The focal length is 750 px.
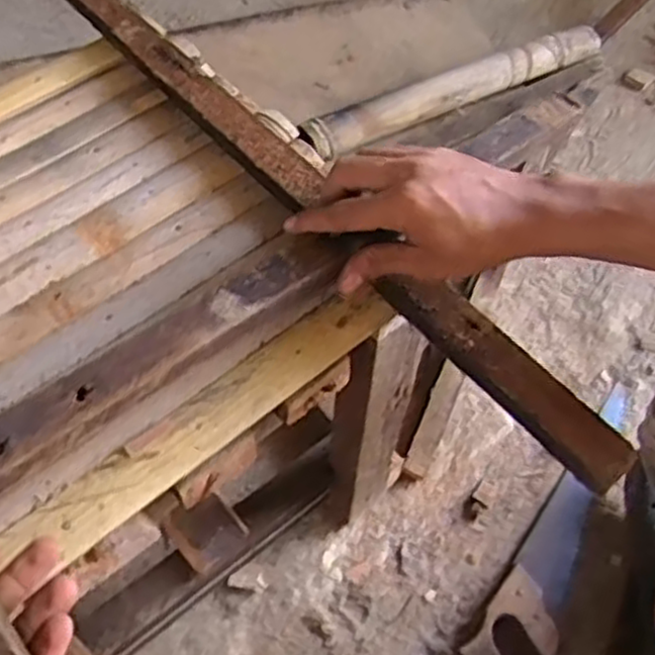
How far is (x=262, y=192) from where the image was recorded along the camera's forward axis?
551 mm

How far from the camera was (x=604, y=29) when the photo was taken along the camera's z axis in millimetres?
1341

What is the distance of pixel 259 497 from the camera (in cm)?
73.1

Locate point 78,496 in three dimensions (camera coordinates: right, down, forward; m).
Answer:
(-0.137, 0.092, 0.432)

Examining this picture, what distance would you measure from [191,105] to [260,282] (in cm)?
20.1

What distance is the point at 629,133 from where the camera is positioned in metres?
1.200

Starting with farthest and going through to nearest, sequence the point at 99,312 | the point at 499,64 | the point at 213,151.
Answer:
the point at 499,64, the point at 213,151, the point at 99,312

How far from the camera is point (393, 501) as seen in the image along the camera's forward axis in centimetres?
85.5

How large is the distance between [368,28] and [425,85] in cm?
20.8

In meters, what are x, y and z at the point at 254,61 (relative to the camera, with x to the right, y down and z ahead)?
(-0.120, -0.436, 1.194)

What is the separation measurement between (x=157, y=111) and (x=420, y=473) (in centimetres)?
48.5

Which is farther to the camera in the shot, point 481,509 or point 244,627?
point 481,509

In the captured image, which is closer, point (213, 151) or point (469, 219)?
point (469, 219)

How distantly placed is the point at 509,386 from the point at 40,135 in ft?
1.312

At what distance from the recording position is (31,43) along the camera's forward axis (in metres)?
1.236

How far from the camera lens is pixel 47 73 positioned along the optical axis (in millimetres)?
610

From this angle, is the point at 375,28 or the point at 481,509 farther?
the point at 375,28

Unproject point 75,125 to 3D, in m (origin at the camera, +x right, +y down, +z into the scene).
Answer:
(-0.200, -0.159, 0.583)

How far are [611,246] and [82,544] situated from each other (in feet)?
1.096

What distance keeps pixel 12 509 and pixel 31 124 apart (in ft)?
1.010

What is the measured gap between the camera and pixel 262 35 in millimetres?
1224

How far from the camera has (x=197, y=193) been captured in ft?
1.810

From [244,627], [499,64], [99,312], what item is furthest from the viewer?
[499,64]
